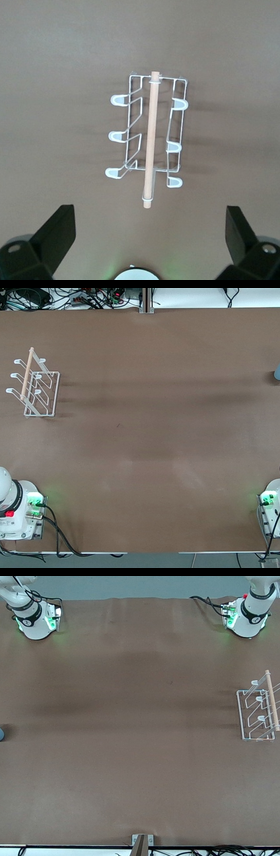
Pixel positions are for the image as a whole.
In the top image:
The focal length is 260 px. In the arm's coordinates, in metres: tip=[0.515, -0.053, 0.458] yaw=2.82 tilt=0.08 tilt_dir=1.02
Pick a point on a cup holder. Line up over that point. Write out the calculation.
Cup holder: pixel (148, 135)
Spot straight below the gripper: (165, 119)
Error right in the image ≈ -0.026 m
Error up in the image ≈ -0.002 m
Image right, in the arm's axes = (cos(yaw), sin(yaw)) = (cos(2.82), sin(2.82)) = (-0.949, 0.316)
Image up, in the arm's axes = (-sin(yaw), cos(yaw)) = (-0.316, -0.949)
Move = error right * image right + error up * image up = -0.026 * (-0.949, 0.316) + (-0.002) * (-0.316, -0.949) = (0.025, -0.006) m
Goal = tip + move = (0.515, -0.053) + (0.025, -0.006) = (0.540, -0.059) m
Length of the move = sqrt(0.025^2 + (-0.006)^2) = 0.026 m
Lined up before the move (within 0.02 m)? 0.026 >= 0.02, so no
